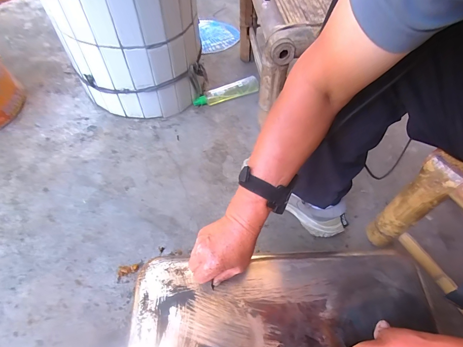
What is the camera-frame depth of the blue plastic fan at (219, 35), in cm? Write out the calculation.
Edge pixels: (199, 36), (239, 36)
True size parallel to the image plane ≈ 15.4 cm
Size in pixels = 239 - 199 = 40 px
Focal length ≈ 280 px
Distance = focal length × true size / size in pixels = 280 × 15.4 / 40 = 107.8 cm
